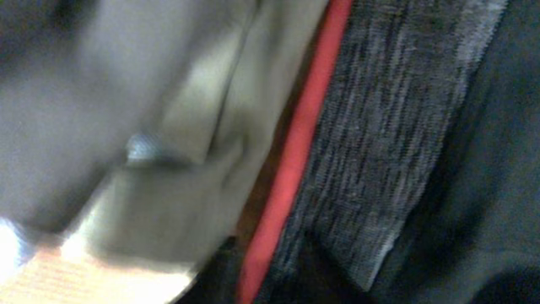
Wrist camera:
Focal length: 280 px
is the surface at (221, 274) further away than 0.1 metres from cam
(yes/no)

no

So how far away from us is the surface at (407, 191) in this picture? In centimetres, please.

9 centimetres

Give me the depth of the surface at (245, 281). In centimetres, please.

9 centimetres

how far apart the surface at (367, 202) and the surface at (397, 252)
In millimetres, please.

23 millimetres

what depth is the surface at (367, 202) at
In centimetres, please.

10 centimetres

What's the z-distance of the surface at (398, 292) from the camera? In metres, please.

0.10 metres

